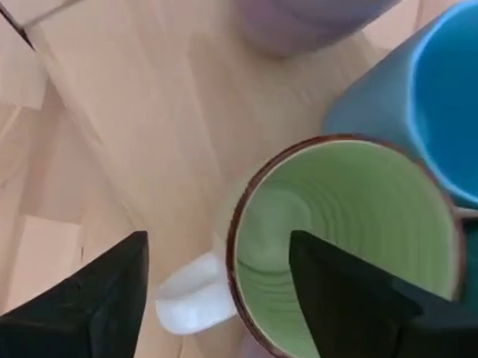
I want to touch the blue mug @ (450, 100). How should I move, in my own frame?
[a] 14.2 cm left; 2.7 cm up; 11.6 cm forward
[b] 14.2 cm left; 2.7 cm down; 11.6 cm forward
[c] 14.2 cm right; 2.7 cm up; 11.6 cm forward
[d] 14.2 cm right; 2.7 cm down; 11.6 cm forward
c
Find: distance between gripper tips and the green mug @ (390, 200).
[a] 88.4 cm
[b] 40.5 cm
[c] 8.5 cm
[d] 18.6 cm
c
